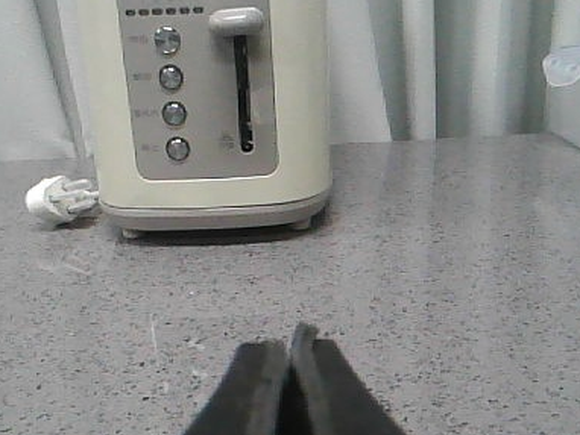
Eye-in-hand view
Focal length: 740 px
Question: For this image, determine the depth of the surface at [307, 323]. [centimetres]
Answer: 35.0 cm

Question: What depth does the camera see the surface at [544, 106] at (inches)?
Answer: 28.7 in

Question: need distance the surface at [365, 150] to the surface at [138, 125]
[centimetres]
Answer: 28.4 cm

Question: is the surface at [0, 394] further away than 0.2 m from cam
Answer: Yes

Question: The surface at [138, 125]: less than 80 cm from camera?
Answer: Yes

